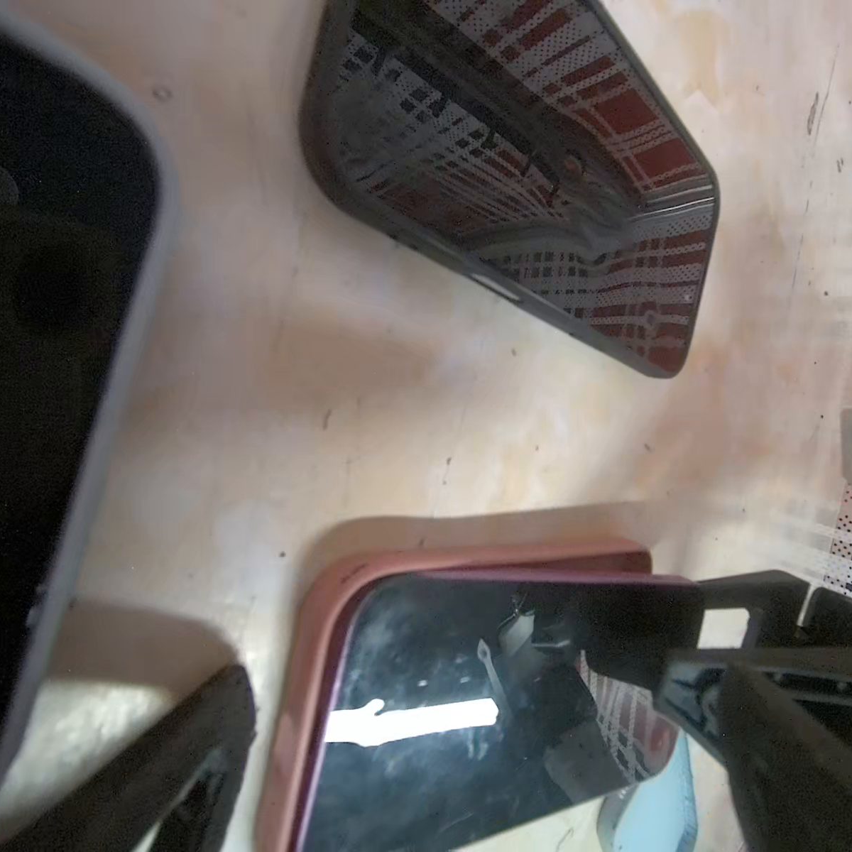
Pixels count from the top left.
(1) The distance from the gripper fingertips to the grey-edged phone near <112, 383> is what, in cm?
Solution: 8.0 cm
